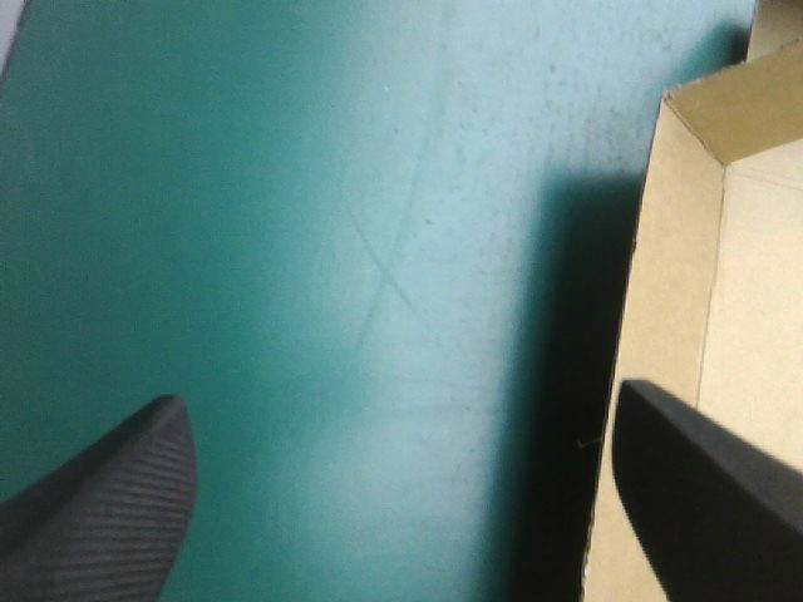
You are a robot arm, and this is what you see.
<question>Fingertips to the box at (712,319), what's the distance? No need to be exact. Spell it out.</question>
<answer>Twenty-nine centimetres</answer>
